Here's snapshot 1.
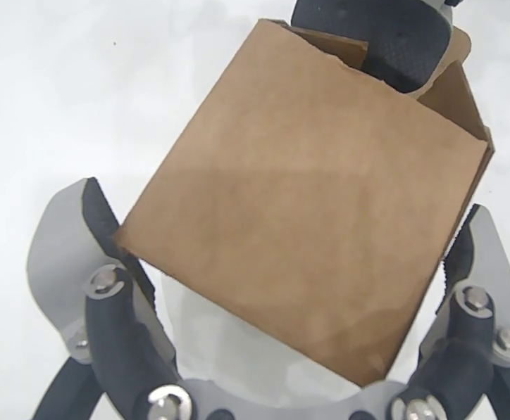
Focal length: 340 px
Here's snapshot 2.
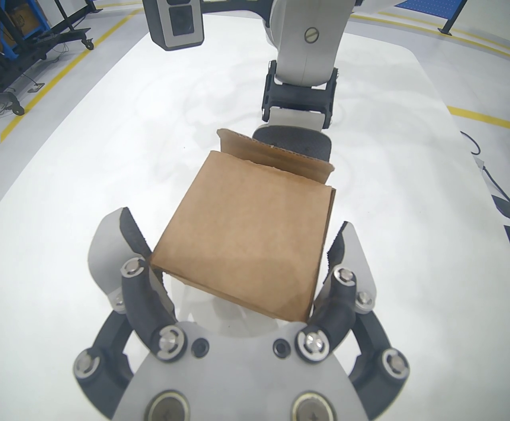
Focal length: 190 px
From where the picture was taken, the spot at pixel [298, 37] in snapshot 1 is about 3.9 inches away.
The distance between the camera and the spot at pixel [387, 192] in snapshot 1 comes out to 3.6 inches.
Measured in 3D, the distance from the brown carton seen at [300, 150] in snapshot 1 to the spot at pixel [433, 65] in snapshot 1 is 2.7 inches.
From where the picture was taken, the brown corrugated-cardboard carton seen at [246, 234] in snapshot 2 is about 3.9 inches away.
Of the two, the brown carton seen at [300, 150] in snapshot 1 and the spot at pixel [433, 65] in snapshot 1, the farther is the spot at pixel [433, 65] in snapshot 1.
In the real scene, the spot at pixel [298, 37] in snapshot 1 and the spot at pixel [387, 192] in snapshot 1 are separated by 2.2 inches, point to point.
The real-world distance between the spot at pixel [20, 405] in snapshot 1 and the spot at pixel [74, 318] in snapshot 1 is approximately 4.8 inches.
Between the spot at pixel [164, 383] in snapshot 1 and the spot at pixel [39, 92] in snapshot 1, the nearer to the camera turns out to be the spot at pixel [164, 383] in snapshot 1.
